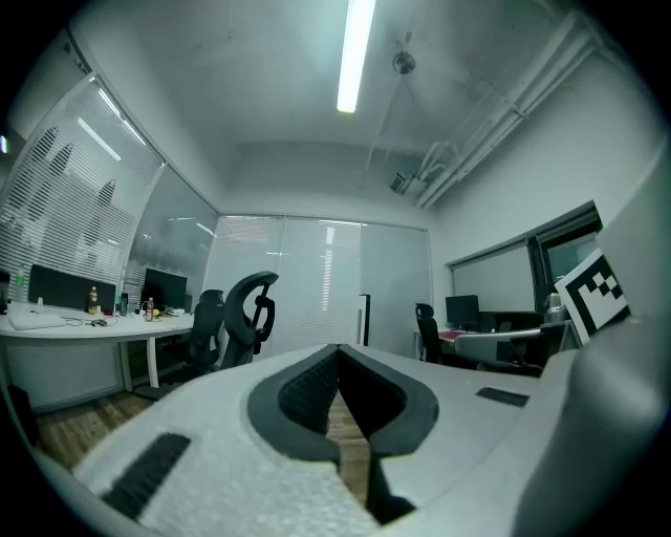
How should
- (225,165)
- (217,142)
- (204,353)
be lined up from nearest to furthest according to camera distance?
(204,353) → (217,142) → (225,165)

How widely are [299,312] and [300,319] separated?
0.102 m

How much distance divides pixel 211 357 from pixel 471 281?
3.572m

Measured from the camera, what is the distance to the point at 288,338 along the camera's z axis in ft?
6.678

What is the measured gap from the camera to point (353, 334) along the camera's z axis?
2109mm

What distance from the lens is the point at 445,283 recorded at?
91.97 inches

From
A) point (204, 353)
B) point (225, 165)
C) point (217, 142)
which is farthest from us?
point (225, 165)

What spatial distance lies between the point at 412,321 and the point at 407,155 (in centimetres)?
298.2

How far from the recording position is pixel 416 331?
211.0 cm

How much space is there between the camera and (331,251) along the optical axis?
2334 mm

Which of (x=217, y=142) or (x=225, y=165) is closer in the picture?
(x=217, y=142)

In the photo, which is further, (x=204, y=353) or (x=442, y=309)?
(x=442, y=309)

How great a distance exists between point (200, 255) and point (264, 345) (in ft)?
5.520

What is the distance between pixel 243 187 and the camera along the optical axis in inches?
96.04

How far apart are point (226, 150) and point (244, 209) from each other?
1.187 m

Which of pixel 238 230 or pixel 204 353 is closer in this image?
pixel 204 353

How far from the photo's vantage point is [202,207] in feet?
6.232

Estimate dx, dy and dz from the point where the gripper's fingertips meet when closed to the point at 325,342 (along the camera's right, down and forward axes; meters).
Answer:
(-0.136, 0.924, 1.948)

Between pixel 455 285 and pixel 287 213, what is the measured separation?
3002 millimetres

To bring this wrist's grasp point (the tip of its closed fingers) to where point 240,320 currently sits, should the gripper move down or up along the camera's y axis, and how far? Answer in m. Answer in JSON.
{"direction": "down", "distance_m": 0.055}

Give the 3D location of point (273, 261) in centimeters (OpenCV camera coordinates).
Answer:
(-90.9, -14.0, 224.1)

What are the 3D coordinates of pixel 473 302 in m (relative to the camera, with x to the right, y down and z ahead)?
(1.807, 0.411, 1.662)

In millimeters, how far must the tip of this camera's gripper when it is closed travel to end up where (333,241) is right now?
2313

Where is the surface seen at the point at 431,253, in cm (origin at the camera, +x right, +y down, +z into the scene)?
(163.1, -30.3, 243.0)

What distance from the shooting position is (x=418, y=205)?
101.67 inches

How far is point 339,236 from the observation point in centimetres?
239.1

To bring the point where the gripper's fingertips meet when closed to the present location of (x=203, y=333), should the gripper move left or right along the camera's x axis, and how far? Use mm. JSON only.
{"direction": "left", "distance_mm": 1381}
